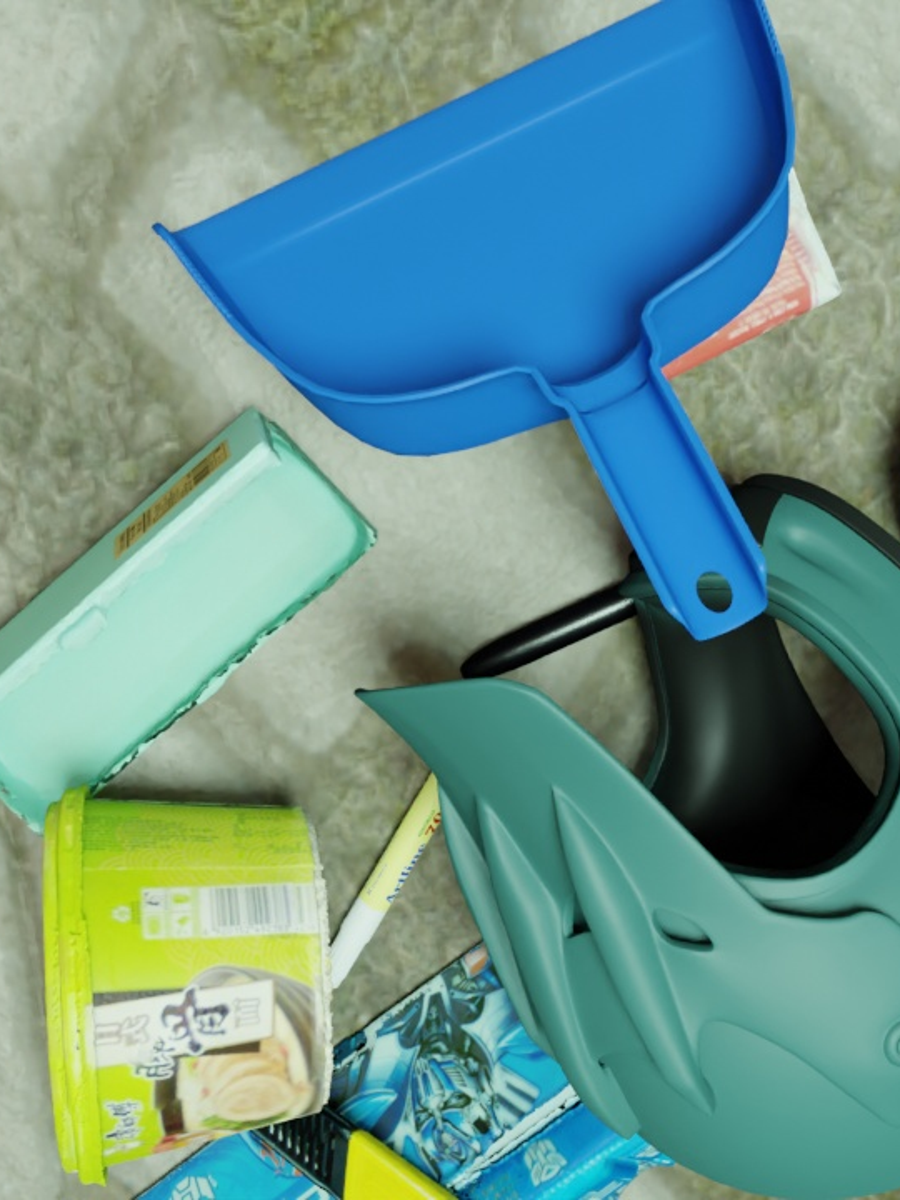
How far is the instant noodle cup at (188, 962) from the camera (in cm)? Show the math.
Opposite edges: (82, 787), (82, 1182)
Real span ≈ 15.1 cm
Apparent span = 1182 − 787 = 395 px
Focal length ≈ 1530 px
Depth = focal length × real span ÷ apparent span = 1530 × 15.1 ÷ 395 = 58.5 cm
